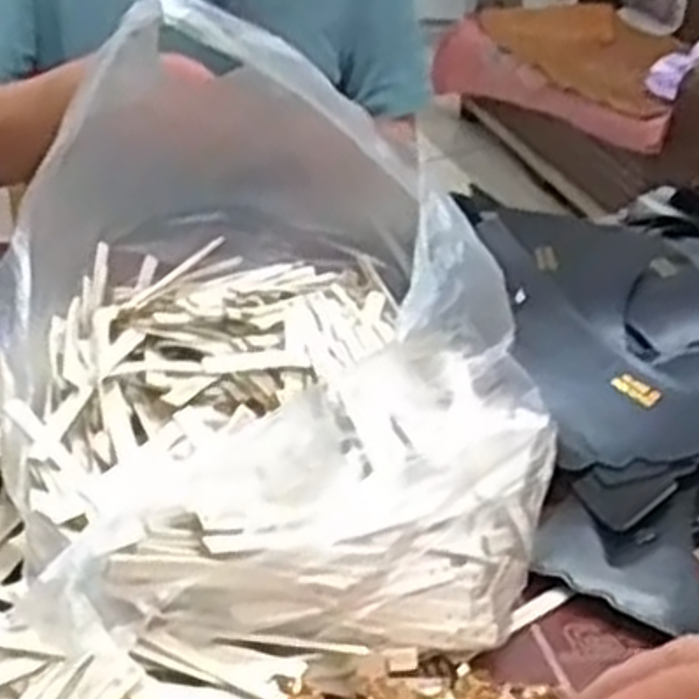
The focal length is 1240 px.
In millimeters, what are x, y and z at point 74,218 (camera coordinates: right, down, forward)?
(-144, -69, 645)

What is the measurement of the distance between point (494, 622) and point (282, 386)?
0.478 feet

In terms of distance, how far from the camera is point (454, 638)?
1.670 feet

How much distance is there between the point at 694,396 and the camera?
696mm

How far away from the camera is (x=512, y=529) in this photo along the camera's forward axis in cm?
54.1

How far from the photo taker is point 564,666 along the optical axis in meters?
0.53

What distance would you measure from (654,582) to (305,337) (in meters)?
0.20

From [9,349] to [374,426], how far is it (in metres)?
0.16

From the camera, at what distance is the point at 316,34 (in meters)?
1.25

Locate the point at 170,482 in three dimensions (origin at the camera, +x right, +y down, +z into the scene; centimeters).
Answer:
(-8.0, 5.9, 54.6)

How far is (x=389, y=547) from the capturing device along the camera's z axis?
19.40 inches

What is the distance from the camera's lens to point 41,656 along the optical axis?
1.476 ft

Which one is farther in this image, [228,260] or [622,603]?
[228,260]

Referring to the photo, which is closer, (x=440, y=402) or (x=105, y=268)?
(x=440, y=402)

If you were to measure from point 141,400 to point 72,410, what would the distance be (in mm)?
36

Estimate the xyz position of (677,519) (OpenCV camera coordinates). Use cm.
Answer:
(16.2, 8.5, 62.9)

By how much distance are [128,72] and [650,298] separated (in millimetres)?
342

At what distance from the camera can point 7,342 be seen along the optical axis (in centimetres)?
53.0

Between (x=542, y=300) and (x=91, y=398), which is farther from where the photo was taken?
(x=542, y=300)

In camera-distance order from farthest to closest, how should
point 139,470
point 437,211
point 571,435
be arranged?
point 571,435, point 437,211, point 139,470

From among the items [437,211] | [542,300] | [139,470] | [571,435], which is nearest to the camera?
[139,470]

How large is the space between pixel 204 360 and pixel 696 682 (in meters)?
0.29

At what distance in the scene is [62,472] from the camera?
499 millimetres
